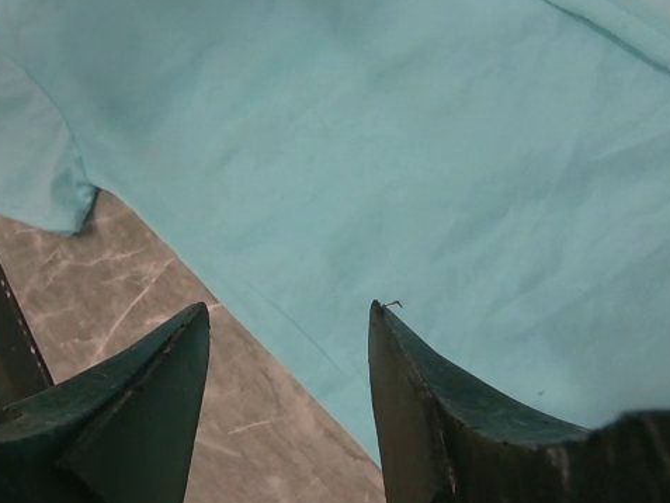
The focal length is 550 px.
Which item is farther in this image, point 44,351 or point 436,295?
point 44,351

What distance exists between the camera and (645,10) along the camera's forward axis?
0.807 ft

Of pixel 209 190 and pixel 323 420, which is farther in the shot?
pixel 209 190

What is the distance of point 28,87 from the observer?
410 millimetres

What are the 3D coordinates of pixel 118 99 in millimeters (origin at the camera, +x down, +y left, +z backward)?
(-106, 151, -375)

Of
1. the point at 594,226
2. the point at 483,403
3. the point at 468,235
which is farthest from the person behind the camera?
the point at 468,235

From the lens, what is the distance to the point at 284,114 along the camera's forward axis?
32.0 centimetres

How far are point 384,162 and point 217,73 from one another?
0.415ft

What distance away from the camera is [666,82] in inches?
9.60

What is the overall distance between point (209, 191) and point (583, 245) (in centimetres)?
21.2

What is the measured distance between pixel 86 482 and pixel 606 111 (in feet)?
0.85

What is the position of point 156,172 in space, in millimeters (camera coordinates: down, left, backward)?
(-52, 118, -359)

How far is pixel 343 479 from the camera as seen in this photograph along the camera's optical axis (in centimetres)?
30.3

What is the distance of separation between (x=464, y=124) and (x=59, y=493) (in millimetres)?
256

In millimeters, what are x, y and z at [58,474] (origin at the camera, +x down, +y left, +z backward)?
(25, 31, -60)

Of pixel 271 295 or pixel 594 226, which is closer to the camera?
pixel 594 226

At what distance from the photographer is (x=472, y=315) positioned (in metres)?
0.28

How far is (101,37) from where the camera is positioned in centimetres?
38.4

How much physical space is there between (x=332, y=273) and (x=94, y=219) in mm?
192

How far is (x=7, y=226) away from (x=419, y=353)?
429 millimetres

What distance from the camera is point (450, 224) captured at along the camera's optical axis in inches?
11.10

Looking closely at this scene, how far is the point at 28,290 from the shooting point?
41.7 centimetres

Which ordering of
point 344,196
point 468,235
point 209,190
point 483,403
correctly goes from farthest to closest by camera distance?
point 209,190 > point 344,196 > point 468,235 > point 483,403
